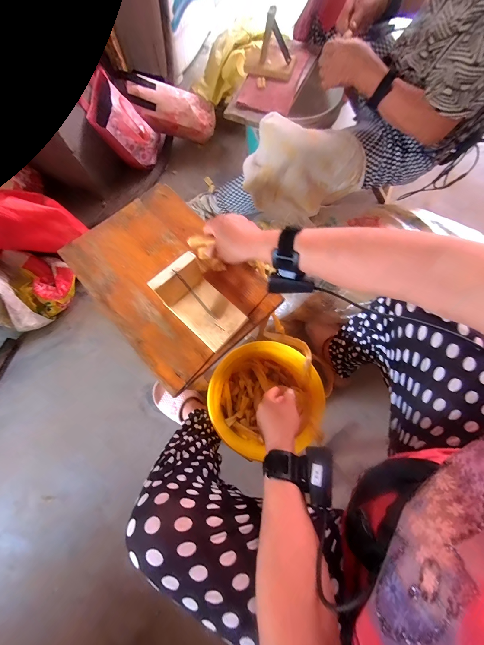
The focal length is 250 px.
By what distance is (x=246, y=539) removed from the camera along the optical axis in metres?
0.318

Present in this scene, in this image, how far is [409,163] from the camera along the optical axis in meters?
0.733

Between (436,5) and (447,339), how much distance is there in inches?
31.12

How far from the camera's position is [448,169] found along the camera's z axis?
0.764 meters

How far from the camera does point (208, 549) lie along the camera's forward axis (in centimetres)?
29.7

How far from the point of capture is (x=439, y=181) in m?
0.796

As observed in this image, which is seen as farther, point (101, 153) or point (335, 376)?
point (101, 153)

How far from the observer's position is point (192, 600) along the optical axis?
0.289 meters

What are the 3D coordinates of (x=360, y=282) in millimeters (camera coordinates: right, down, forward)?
(145, -49, 308)

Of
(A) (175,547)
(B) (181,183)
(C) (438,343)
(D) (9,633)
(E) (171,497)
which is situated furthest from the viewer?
(B) (181,183)

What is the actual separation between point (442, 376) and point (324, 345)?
43.2cm

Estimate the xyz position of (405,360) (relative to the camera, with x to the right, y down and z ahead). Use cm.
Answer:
(26.2, 6.2, 40.4)

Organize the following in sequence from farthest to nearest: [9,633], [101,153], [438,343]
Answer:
[101,153], [9,633], [438,343]

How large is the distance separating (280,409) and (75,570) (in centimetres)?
74.9

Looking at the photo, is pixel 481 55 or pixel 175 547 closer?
pixel 175 547

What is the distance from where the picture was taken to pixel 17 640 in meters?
0.633

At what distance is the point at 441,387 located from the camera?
370 millimetres

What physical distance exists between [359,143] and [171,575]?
94.7 cm

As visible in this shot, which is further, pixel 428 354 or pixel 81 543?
pixel 81 543

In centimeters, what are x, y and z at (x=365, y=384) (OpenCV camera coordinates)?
(38.1, 19.1, 77.6)

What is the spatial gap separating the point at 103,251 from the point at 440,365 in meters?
0.579

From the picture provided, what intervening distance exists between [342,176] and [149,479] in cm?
82.7

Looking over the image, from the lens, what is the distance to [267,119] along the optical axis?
630 millimetres
